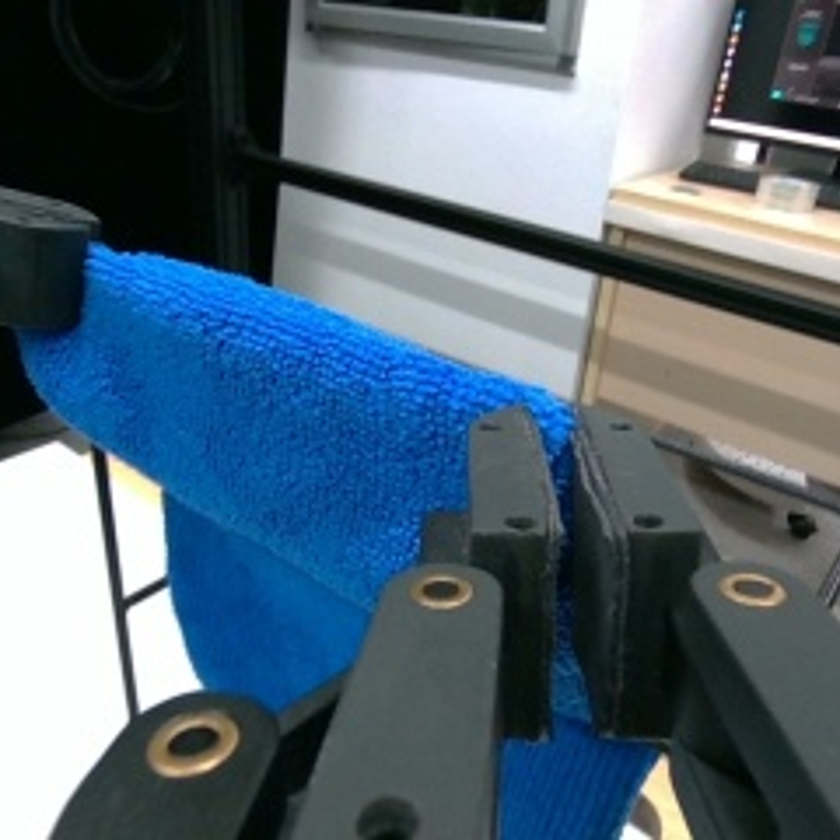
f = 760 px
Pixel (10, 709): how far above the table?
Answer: 0.000 meters
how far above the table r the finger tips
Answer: 0.315 meters
